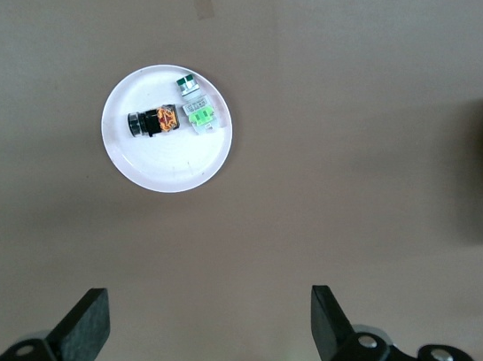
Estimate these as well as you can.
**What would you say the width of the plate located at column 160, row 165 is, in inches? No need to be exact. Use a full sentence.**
Edge to edge, the plate located at column 160, row 165 spans 7 inches.

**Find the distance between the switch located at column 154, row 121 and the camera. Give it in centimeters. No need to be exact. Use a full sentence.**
The depth of the switch located at column 154, row 121 is 47 centimeters.

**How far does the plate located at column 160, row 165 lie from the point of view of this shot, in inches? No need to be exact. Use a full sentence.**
The estimated depth of the plate located at column 160, row 165 from the camera is 20 inches.

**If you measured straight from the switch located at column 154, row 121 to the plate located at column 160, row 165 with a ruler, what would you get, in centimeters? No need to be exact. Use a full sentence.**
A straight line from the switch located at column 154, row 121 to the plate located at column 160, row 165 would be 7 centimeters long.

